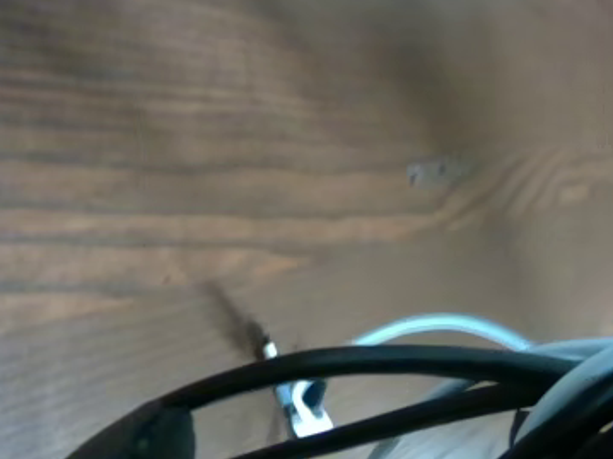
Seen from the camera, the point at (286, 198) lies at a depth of 11.5 inches.
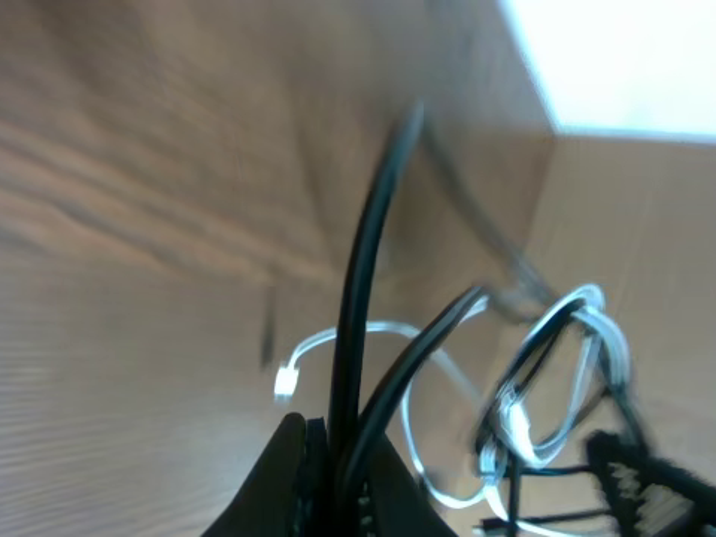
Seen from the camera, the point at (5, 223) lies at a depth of 7.1 inches.
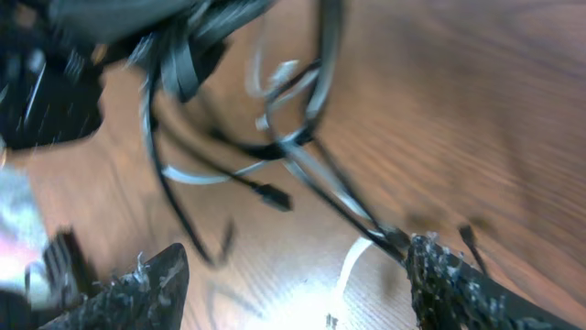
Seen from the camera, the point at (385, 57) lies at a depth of 14.8 inches.
